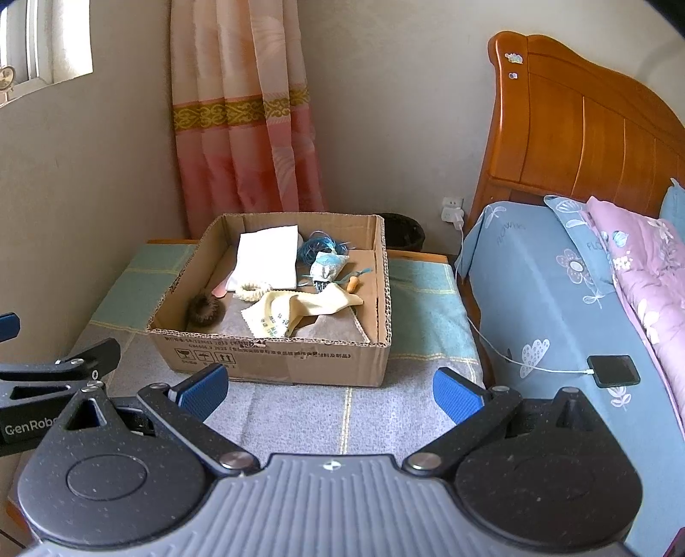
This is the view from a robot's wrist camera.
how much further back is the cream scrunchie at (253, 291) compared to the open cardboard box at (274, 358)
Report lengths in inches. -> Roughly 3.8 inches
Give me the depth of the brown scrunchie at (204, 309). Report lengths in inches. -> Roughly 15.0 inches
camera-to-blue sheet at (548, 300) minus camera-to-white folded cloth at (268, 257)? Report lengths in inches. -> Roughly 6.8 inches
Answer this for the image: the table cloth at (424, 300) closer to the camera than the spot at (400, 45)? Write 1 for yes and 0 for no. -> 1
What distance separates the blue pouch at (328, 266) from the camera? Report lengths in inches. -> Roughly 16.7 inches
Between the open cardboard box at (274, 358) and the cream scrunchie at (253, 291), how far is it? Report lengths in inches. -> Roughly 4.9 inches
